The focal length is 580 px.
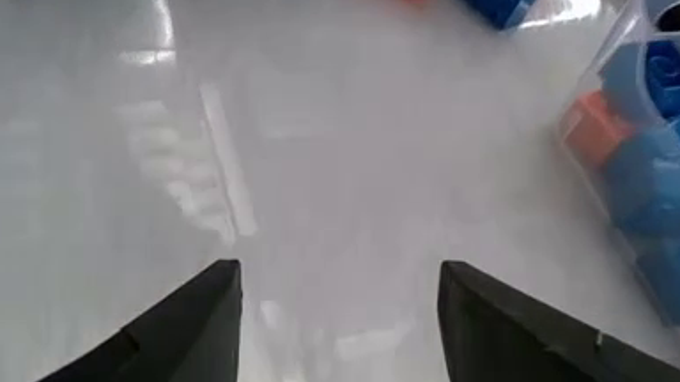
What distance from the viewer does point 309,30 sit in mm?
313

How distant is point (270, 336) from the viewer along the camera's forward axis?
21.1cm

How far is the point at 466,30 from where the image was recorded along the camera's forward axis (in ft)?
1.143

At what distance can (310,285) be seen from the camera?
0.745 ft

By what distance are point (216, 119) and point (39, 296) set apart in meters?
0.110

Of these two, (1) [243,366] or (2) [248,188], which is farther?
(2) [248,188]

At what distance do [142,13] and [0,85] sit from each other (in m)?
0.082

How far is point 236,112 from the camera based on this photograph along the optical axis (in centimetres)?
26.8

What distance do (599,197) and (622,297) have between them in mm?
50

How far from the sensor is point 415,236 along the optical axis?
0.254 meters

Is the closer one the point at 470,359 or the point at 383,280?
the point at 470,359

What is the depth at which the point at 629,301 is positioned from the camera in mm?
265

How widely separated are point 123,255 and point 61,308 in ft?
0.097

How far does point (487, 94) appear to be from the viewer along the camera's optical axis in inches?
12.58

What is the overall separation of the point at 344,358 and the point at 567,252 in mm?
120

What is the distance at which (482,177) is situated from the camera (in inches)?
11.19

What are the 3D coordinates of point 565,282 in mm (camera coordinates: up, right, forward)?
(-40, 97, 262)

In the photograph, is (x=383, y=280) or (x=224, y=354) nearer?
(x=224, y=354)

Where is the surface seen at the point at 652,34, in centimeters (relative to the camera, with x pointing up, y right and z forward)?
(7.4, 14.7, 28.9)

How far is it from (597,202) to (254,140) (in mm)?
167

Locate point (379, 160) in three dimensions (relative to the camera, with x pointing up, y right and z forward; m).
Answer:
(0.014, 0.018, 0.274)

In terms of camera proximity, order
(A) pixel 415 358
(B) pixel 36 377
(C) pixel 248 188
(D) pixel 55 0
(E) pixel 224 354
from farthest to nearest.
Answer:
(D) pixel 55 0 → (C) pixel 248 188 → (A) pixel 415 358 → (B) pixel 36 377 → (E) pixel 224 354

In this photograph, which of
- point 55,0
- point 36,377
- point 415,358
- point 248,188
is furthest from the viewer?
point 55,0
